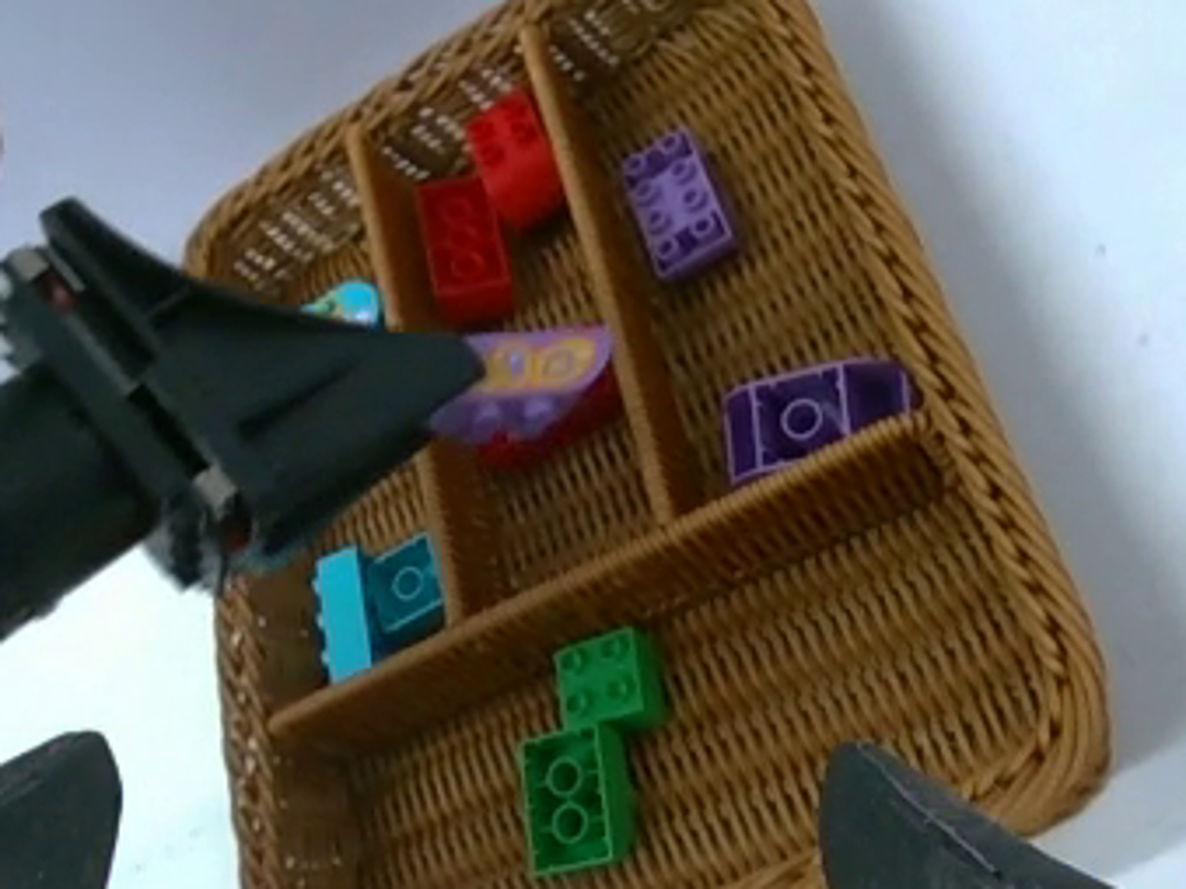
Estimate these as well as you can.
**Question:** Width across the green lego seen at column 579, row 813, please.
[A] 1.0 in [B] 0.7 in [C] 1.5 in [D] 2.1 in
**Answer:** [C] 1.5 in

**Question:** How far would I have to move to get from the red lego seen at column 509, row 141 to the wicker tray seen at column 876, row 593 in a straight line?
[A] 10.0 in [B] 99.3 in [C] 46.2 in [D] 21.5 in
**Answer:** [A] 10.0 in

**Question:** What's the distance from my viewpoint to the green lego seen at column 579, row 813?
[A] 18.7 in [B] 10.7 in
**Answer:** [A] 18.7 in

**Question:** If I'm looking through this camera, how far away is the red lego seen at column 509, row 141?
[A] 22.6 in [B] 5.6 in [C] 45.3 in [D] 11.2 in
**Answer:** [A] 22.6 in

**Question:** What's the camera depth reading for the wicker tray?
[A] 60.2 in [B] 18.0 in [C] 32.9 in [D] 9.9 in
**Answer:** [B] 18.0 in

